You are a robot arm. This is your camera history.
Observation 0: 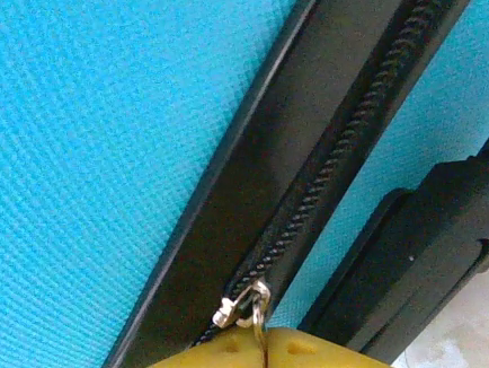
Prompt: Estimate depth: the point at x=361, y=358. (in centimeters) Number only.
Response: 7.3

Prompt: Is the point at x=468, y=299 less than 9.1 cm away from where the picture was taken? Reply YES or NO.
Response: NO

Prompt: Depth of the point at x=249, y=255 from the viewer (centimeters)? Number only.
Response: 8.1

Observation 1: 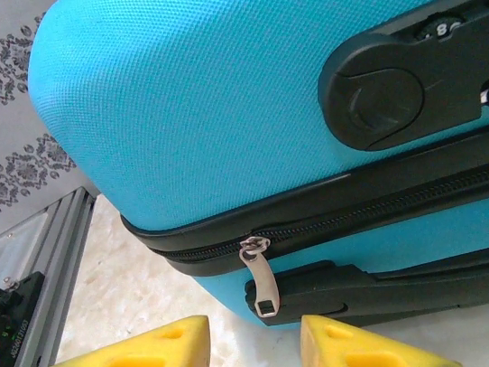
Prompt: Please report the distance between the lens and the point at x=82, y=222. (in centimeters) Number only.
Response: 53.2

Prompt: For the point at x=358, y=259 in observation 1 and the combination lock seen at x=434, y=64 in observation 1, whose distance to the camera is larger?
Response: point at x=358, y=259 in observation 1

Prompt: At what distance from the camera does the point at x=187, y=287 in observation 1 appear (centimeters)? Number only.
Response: 30.0

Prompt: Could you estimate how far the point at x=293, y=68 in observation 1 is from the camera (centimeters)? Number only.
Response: 10.2

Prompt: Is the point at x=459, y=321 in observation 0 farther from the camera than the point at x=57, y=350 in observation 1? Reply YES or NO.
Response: NO

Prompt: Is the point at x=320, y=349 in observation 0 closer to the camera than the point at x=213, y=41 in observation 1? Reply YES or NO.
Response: YES

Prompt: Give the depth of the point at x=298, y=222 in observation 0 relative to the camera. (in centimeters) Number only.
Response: 8.0

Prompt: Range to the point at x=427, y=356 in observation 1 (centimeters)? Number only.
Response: 6.6

